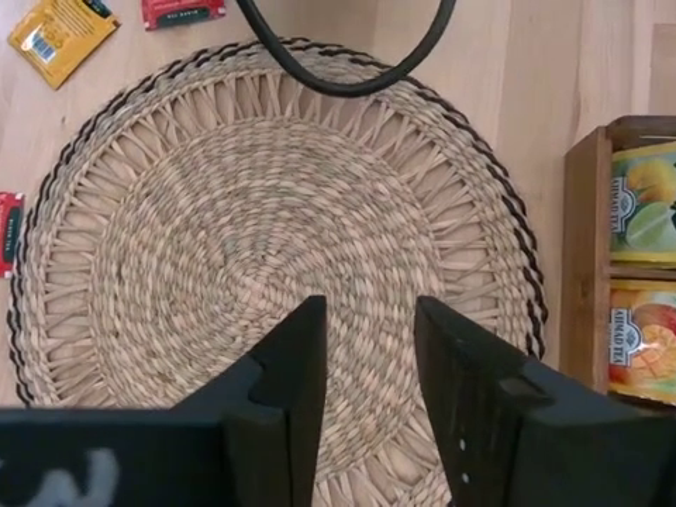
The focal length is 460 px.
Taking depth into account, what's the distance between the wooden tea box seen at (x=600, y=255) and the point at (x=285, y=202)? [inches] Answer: 7.8 inches
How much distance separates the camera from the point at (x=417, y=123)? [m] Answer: 0.317 metres
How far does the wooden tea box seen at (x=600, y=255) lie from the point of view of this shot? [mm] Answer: 257 millimetres
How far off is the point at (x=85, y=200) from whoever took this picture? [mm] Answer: 337 millimetres
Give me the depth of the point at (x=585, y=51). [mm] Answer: 318 millimetres
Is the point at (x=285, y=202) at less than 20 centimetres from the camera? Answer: no
